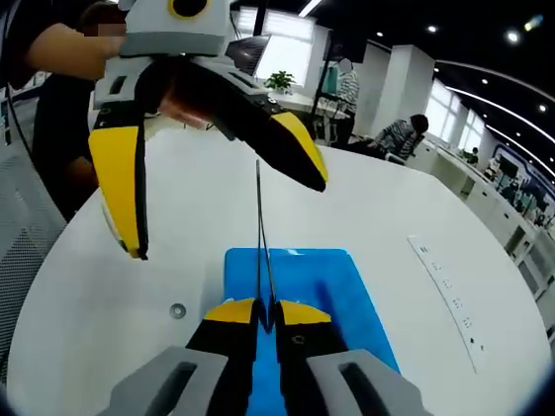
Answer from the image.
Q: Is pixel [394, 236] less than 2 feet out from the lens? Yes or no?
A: yes
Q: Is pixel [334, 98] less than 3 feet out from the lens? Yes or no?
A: no
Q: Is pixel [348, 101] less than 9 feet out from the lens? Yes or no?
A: yes
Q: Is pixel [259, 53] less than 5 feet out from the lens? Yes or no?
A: yes
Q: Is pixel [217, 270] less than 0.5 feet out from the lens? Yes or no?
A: no
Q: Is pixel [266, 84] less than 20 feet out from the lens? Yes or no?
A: yes
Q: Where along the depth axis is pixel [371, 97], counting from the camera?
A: The z-distance from the camera to pixel [371, 97] is 12.5 feet.
